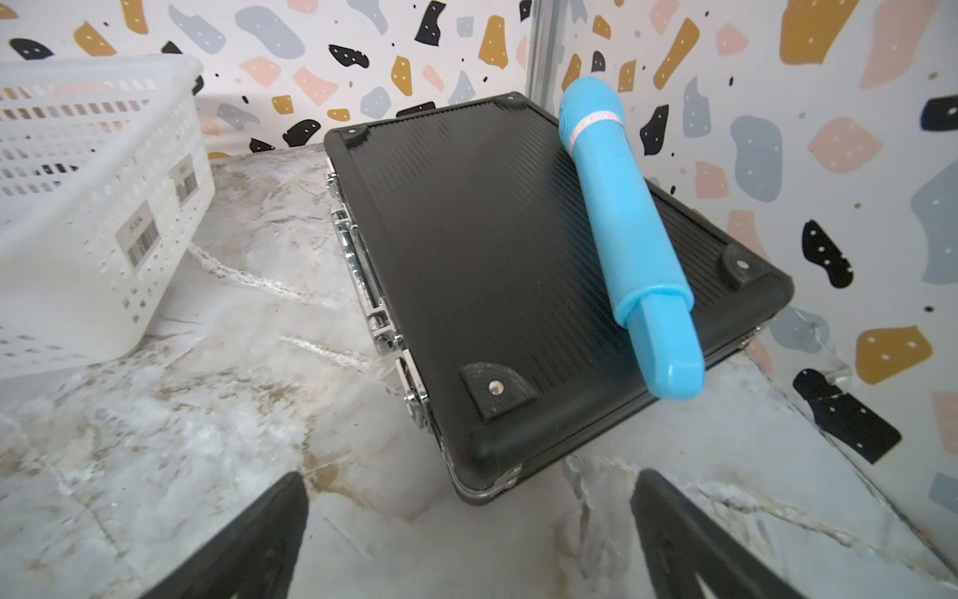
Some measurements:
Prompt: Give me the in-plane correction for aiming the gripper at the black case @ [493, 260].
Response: Slide 1.0 cm right and 2.1 cm up.

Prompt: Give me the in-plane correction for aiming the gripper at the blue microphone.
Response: Slide 7.5 cm right and 4.2 cm up.

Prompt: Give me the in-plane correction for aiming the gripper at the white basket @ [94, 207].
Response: Slide 19.7 cm left and 4.9 cm up.

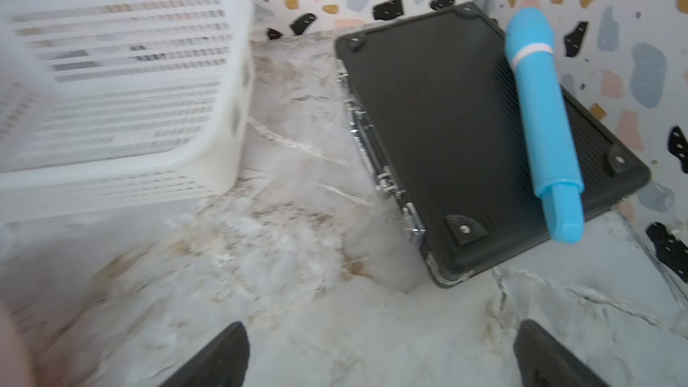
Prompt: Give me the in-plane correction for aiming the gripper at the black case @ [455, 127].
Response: Slide 6.6 cm right and 1.2 cm up.

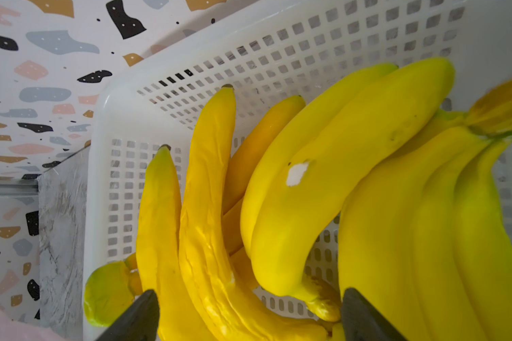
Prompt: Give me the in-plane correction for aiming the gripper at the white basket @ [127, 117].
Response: Slide 13.0 cm left and 2.9 cm up.

